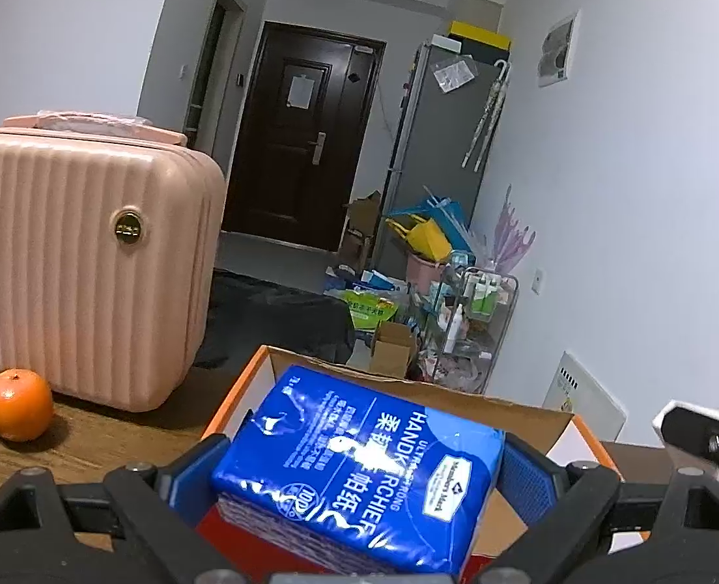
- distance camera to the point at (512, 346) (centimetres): 190.1
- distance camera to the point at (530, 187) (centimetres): 206.6
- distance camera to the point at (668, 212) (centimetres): 103.9
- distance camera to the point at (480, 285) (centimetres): 186.7
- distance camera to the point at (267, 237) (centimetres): 477.7
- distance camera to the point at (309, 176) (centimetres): 462.1
